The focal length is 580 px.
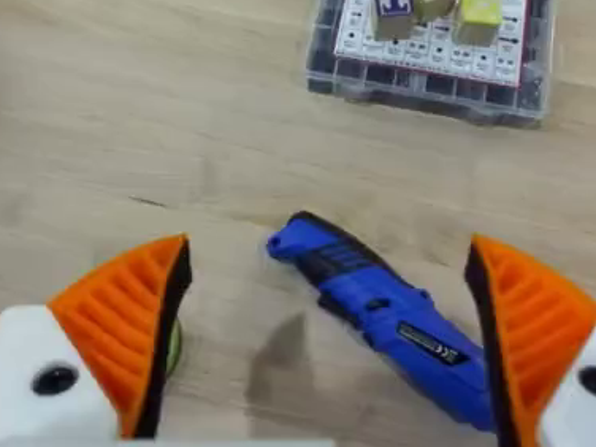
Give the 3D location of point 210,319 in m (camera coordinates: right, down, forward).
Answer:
(-0.065, 0.071, 0.431)

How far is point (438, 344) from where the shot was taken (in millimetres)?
369

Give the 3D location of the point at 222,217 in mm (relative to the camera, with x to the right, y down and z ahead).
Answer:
(-59, -4, 453)

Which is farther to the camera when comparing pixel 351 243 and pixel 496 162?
pixel 496 162

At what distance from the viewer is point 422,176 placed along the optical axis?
0.46 meters

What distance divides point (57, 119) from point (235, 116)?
0.14m

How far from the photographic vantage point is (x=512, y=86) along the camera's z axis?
0.45 meters

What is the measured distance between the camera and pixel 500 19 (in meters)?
0.43

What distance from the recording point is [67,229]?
1.483 ft

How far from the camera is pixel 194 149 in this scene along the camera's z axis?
47.1 centimetres

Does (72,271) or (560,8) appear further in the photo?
(560,8)

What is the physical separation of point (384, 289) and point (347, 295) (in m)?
0.03

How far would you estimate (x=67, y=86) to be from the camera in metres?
0.49

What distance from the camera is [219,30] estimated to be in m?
0.50

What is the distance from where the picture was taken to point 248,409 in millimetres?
412

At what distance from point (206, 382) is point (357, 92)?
25.4 cm

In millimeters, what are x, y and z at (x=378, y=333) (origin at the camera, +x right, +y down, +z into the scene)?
(53, 72, 380)

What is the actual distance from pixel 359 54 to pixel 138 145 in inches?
7.52

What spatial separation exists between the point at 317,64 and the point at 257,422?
27.5 cm

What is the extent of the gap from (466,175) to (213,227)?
0.675ft

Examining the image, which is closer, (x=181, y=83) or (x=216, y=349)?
(x=216, y=349)
